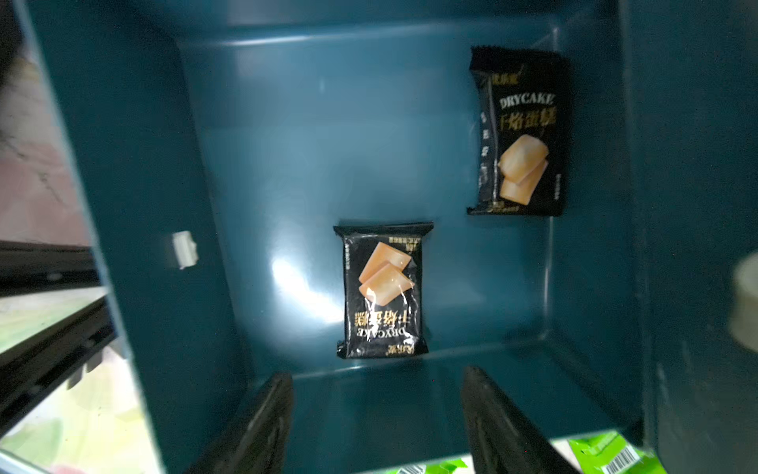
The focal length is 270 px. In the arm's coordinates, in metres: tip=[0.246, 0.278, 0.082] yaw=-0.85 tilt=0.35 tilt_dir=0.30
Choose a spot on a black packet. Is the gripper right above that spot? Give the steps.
Black packet: at (383, 249)
Where the gripper would land: (363, 317)
Error right in the image ≈ 0.010 m
Error up in the image ≈ 0.036 m
Image right, in the arm's axes = (cos(yaw), sin(yaw)) = (cos(-0.85), sin(-0.85)) = (0.660, -0.751)
Image up, in the arm's axes = (-sin(yaw), cos(yaw)) = (0.751, 0.660)
Move = error right × image right + error up × image up = 0.010 × (0.660, -0.751) + 0.036 × (0.751, 0.660) = (0.034, 0.016) m
Target = tip + move = (0.246, 0.278) + (0.034, 0.016) = (0.280, 0.294) m
Distance to move = √(0.034² + 0.016²) = 0.038 m
Lined up (within 0.02 m)? 0.038 ≥ 0.02, so no
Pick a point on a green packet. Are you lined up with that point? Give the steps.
Green packet: at (604, 453)
Where the gripper would land: (363, 317)
Error right in the image ≈ 0.172 m
Error up in the image ≈ -0.107 m
Image right, in the arm's axes = (cos(yaw), sin(yaw)) = (cos(-0.85), sin(-0.85)) = (0.660, -0.751)
Image up, in the arm's axes = (-sin(yaw), cos(yaw)) = (0.751, 0.660)
Move = error right × image right + error up × image up = 0.172 × (0.660, -0.751) + (-0.107) × (0.751, 0.660) = (0.033, -0.200) m
Target = tip + move = (0.246, 0.278) + (0.033, -0.200) = (0.279, 0.078) m
Distance to move = √(0.033² + (-0.200)²) = 0.203 m
Lined up (within 0.02 m)? 0.203 ≥ 0.02, so no
